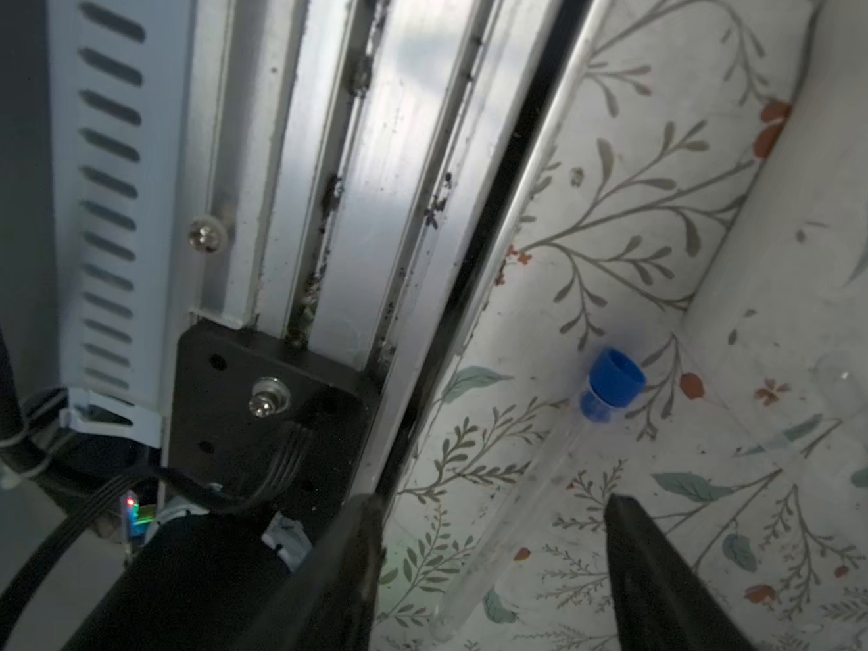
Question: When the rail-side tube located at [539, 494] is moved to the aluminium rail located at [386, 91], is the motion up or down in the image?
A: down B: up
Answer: B

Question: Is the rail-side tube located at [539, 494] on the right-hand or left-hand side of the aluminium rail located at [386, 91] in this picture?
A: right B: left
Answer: A

